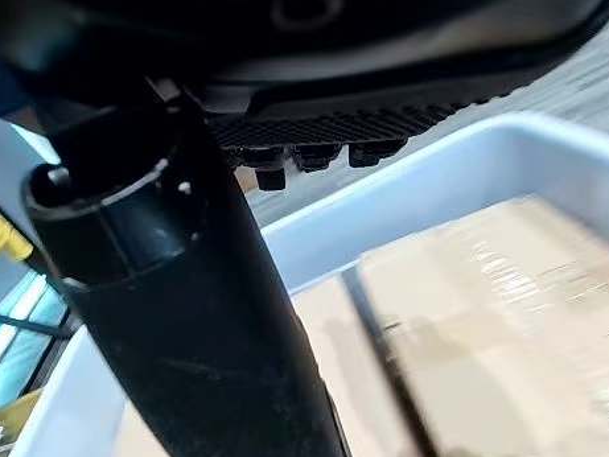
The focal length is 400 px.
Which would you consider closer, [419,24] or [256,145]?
[419,24]

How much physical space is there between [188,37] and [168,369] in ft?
0.158

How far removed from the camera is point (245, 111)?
6.2 cm

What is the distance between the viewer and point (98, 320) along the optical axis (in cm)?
5.7

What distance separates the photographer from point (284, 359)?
0.240 feet

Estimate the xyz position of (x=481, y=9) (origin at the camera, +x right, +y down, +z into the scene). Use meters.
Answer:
(0.020, -0.025, 0.049)

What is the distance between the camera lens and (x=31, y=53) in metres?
0.046

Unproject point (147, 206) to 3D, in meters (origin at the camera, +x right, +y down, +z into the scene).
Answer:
(-0.022, -0.003, 0.053)

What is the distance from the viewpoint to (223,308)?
0.061 m

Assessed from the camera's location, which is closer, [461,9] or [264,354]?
[461,9]

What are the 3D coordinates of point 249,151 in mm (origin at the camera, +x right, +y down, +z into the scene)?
(-13, -18, 90)

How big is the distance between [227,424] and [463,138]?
1.171ft

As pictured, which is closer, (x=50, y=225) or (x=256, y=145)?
(x=50, y=225)

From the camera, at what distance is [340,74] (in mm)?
55

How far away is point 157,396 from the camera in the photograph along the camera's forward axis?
0.215ft

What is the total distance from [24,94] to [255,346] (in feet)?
0.166

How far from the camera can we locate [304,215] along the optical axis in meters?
0.384

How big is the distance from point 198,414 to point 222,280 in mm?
27

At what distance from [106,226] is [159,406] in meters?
0.035

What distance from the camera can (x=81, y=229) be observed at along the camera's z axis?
52mm

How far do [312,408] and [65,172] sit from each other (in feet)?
0.217
